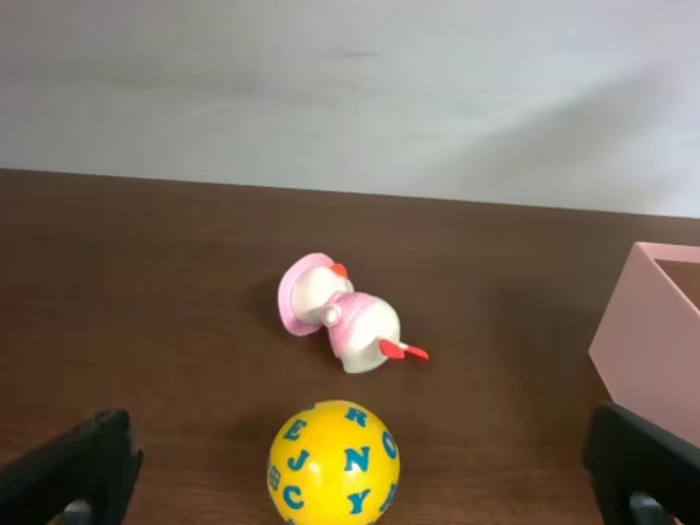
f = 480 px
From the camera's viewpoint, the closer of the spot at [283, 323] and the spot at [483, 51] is the spot at [283, 323].
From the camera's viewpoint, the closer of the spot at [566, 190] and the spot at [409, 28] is the spot at [409, 28].
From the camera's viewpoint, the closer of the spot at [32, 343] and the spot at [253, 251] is the spot at [32, 343].
